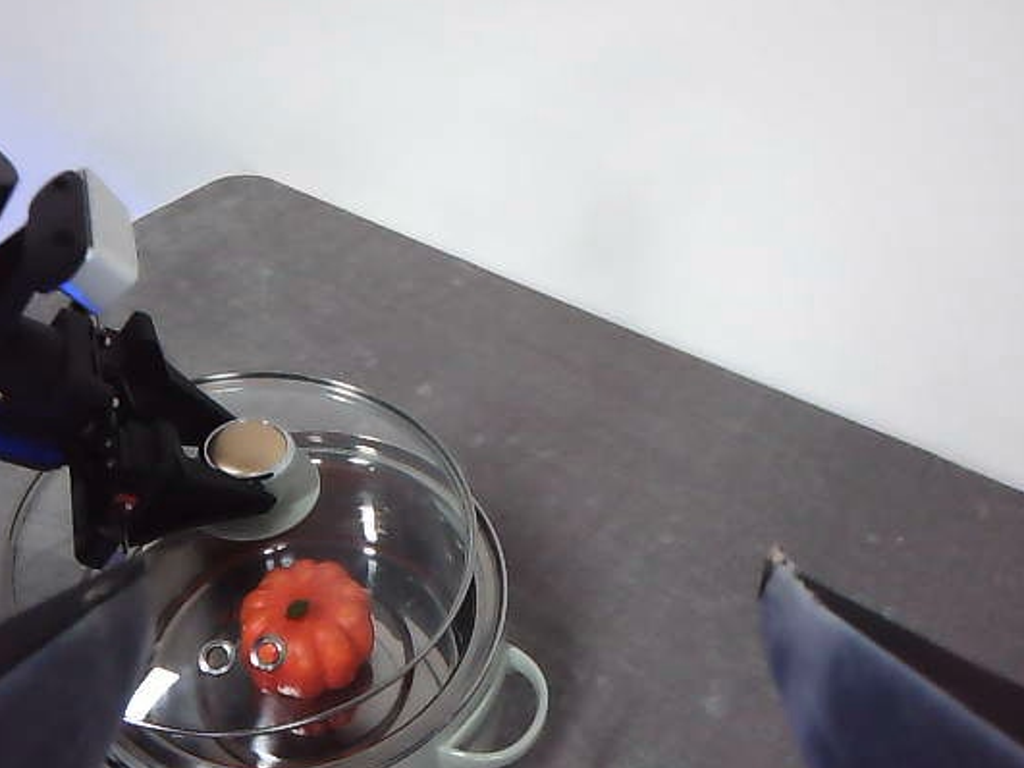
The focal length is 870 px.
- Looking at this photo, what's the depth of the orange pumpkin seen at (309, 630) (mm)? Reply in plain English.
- The orange pumpkin seen at (309, 630) lies at roughly 490 mm from the camera.
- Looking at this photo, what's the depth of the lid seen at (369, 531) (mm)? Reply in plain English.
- The lid seen at (369, 531) lies at roughly 562 mm from the camera.
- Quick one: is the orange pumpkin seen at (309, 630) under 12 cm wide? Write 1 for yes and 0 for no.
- 1
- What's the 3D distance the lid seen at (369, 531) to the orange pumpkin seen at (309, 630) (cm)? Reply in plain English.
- The straight-line distance between the lid seen at (369, 531) and the orange pumpkin seen at (309, 630) is 8.9 cm.
